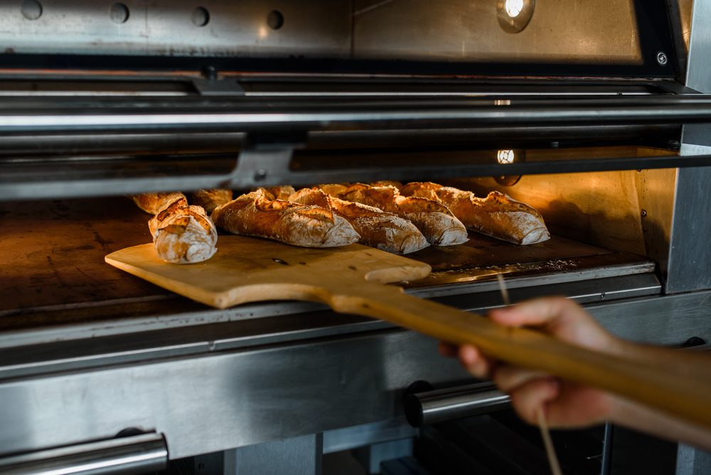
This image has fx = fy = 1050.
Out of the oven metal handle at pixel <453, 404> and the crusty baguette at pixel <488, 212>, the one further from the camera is the crusty baguette.
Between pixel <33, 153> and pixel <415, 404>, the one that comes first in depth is pixel <33, 153>.
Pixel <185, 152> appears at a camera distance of 1.23m.
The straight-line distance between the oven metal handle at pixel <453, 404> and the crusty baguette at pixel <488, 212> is 0.38m.
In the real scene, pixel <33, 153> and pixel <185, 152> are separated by 0.17m, point to point.
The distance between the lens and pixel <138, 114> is 1.10m.
